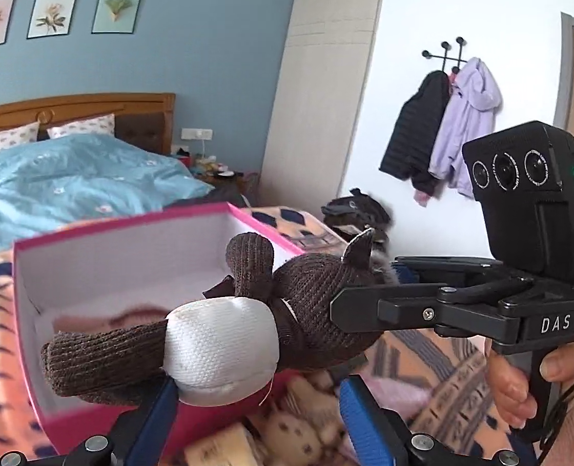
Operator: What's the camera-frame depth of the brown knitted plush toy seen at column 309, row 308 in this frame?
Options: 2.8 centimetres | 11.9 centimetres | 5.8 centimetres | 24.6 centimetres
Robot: 11.9 centimetres
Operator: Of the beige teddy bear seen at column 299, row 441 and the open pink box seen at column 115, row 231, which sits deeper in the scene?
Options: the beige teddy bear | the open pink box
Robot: the open pink box
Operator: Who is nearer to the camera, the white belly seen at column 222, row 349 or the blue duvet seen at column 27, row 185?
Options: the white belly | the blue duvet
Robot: the white belly
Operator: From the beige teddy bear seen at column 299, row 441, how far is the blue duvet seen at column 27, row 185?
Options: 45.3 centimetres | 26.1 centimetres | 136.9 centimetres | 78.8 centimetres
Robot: 136.9 centimetres
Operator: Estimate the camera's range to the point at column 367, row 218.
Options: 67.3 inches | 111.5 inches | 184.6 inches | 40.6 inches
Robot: 67.3 inches
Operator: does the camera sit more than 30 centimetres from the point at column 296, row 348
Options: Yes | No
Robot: No
